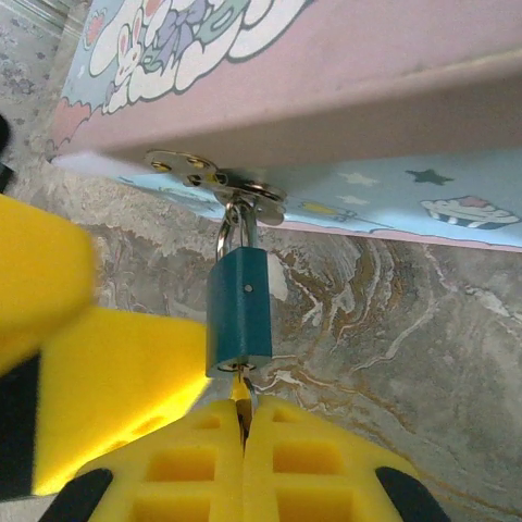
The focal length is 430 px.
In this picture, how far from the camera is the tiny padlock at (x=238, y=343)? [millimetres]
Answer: 85 millimetres
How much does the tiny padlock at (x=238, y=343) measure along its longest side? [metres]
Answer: 0.039 metres
